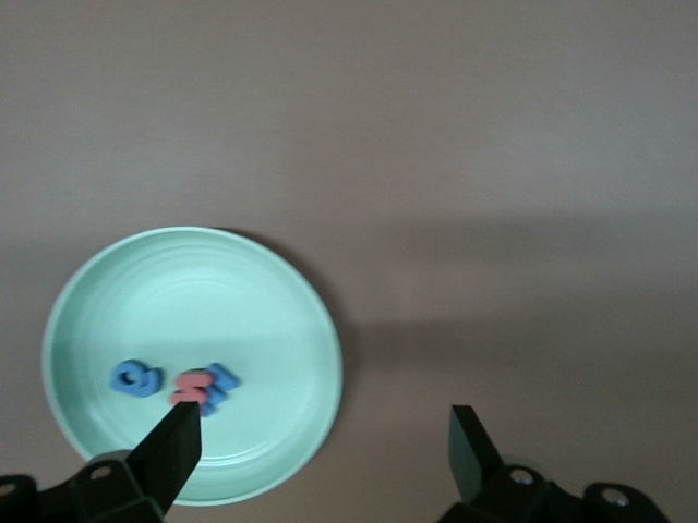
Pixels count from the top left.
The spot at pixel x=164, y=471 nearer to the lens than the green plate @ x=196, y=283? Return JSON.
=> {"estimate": true}
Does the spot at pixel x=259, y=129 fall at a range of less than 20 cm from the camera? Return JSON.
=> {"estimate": false}
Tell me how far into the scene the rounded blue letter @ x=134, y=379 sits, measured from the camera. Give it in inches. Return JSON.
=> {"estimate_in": 12.0}
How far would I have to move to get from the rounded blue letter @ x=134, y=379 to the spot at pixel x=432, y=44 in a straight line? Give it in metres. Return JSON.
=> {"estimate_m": 0.317}
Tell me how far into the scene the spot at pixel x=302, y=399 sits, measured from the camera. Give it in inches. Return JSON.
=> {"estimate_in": 12.1}
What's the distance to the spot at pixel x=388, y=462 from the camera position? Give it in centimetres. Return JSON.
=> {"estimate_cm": 32.8}
